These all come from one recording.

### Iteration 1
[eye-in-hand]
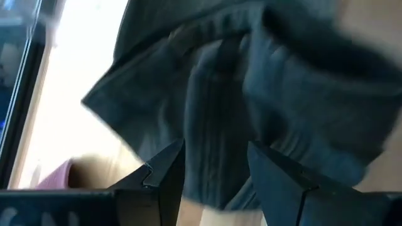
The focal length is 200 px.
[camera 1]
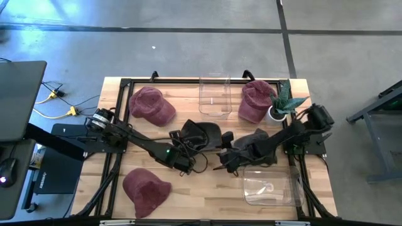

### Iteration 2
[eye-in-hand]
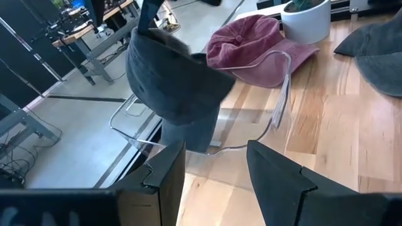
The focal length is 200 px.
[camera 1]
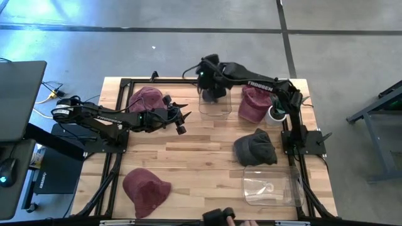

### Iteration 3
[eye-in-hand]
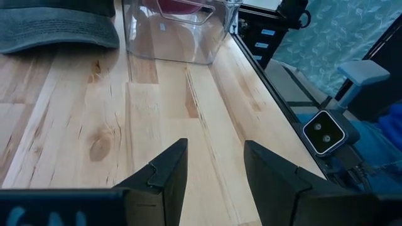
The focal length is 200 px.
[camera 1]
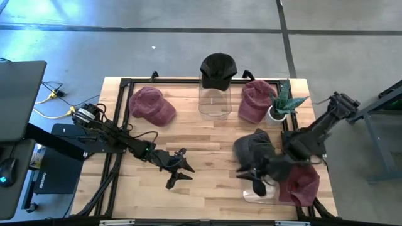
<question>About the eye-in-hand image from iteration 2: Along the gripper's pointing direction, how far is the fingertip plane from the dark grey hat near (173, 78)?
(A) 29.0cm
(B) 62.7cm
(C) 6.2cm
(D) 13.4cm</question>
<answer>(D) 13.4cm</answer>
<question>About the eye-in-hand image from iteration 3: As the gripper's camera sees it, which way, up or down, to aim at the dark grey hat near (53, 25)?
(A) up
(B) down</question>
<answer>(A) up</answer>
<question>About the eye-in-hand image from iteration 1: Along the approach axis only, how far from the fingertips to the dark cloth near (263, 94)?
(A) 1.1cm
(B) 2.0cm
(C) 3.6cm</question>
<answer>(C) 3.6cm</answer>
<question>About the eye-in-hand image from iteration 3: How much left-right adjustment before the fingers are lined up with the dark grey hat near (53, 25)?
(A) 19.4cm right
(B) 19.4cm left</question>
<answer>(B) 19.4cm left</answer>
